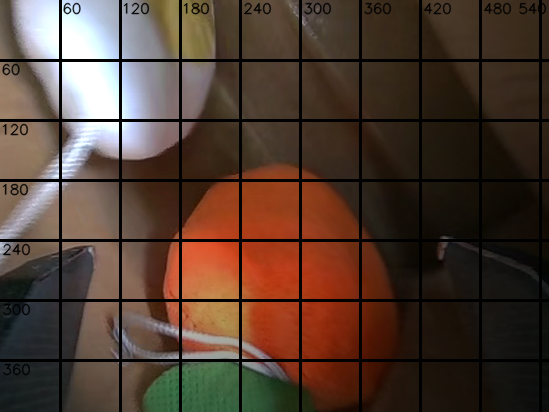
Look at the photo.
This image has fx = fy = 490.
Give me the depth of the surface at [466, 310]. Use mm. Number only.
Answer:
102
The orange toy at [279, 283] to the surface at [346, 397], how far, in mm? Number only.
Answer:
36
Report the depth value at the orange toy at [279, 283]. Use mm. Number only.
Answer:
128
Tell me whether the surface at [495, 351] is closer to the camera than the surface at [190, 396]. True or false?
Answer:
true
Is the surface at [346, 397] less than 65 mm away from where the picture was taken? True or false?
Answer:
false
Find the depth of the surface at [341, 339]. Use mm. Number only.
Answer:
129
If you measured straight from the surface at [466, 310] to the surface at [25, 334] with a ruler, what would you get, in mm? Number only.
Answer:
83
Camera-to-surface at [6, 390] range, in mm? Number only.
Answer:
62
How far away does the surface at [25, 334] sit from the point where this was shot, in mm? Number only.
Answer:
66
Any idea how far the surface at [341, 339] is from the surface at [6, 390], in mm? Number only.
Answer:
86
